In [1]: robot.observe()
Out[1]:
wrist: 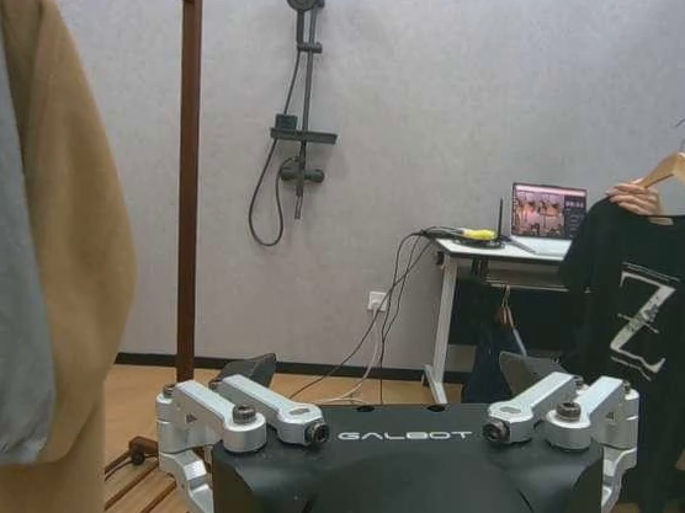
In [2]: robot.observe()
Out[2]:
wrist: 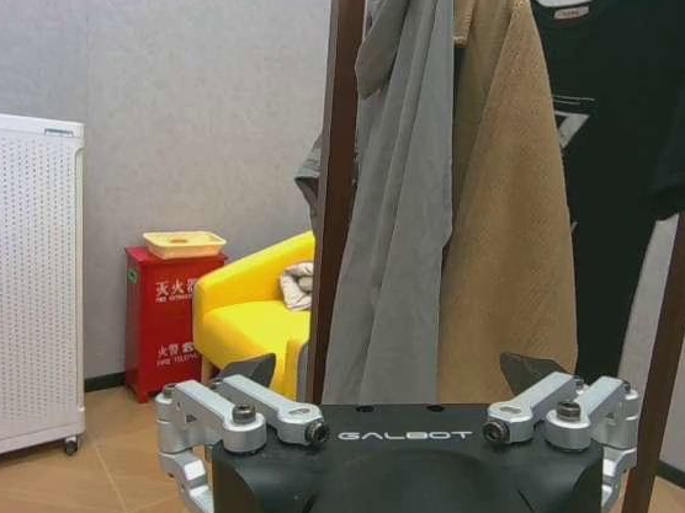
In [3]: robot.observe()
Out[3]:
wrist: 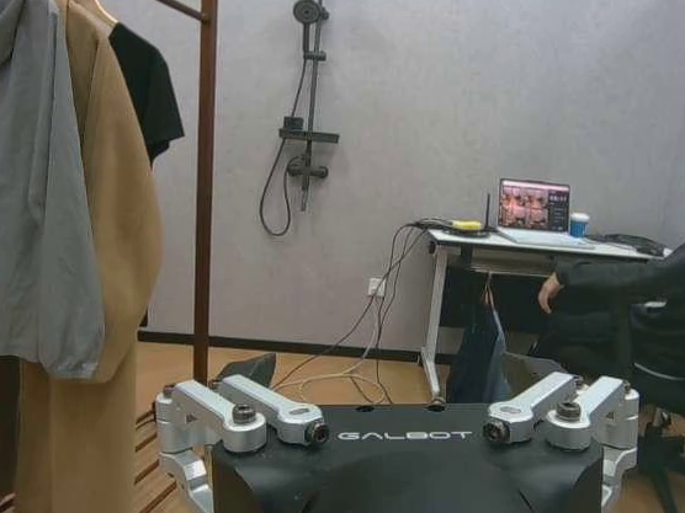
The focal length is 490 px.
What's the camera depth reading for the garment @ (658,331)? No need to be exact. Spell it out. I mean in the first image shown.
one hundred four centimetres
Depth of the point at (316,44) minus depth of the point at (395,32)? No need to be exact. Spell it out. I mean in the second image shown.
one hundred seventy-seven centimetres
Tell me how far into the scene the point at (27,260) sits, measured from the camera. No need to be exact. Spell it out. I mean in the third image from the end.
sixty-three centimetres
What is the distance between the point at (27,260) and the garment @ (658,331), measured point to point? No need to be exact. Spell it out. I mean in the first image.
one hundred nineteen centimetres
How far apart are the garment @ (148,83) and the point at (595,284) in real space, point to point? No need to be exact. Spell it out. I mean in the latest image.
one hundred twenty-nine centimetres
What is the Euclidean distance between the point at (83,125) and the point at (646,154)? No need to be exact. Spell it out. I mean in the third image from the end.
two hundred thirty-two centimetres
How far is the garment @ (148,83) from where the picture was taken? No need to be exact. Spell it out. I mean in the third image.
one hundred two centimetres
